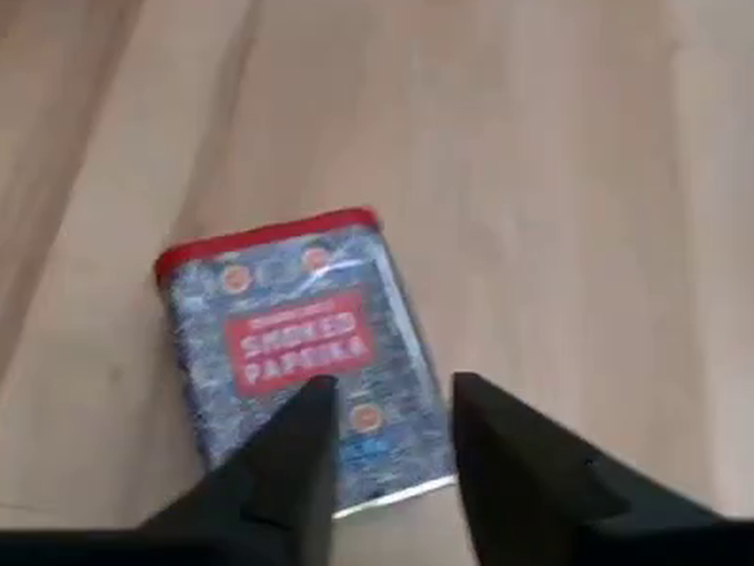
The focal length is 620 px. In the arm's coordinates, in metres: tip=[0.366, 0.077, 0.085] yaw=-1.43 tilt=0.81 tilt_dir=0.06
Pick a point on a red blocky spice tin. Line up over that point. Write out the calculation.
Red blocky spice tin: pixel (286, 305)
Spot straight below the gripper: (360, 449)
Offset right in the picture ≈ -0.019 m
Offset up in the picture ≈ 0.036 m
Picture right, in the arm's axes = (cos(yaw), sin(yaw)) = (cos(-1.43), sin(-1.43)) = (0.140, -0.990)
Picture up, in the arm's axes = (-sin(yaw), cos(yaw)) = (0.990, 0.140)
Move = offset right × picture right + offset up × picture up = -0.019 × (0.140, -0.990) + 0.036 × (0.990, 0.140) = (0.033, 0.024) m
Target = tip + move = (0.366, 0.077) + (0.033, 0.024) = (0.399, 0.101) m
Length of the move = √(0.033² + 0.024²) = 0.041 m
Lined up to begin with (within 0.02 m)? 0.041 ≥ 0.02, so no
